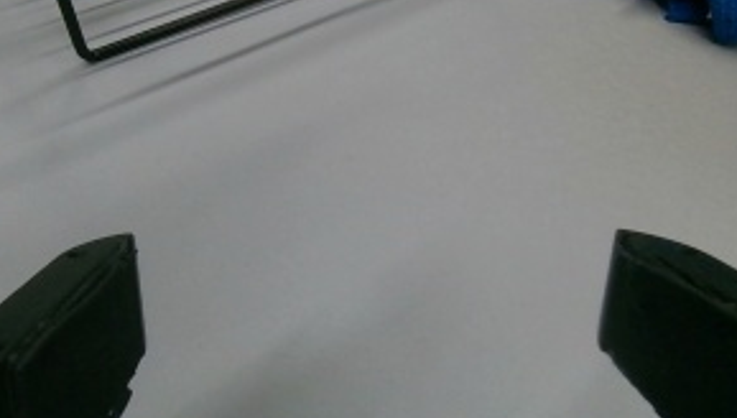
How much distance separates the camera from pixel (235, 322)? Estimated at 14.1 cm.
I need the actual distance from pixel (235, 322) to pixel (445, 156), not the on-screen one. They're about 9.1 cm apart.
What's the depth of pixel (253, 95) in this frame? It's 19.7 cm away.
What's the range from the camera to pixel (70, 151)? Maybe 16.8 cm.
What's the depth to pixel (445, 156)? 19.1 cm or so.
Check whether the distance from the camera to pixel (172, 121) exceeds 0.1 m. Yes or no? yes
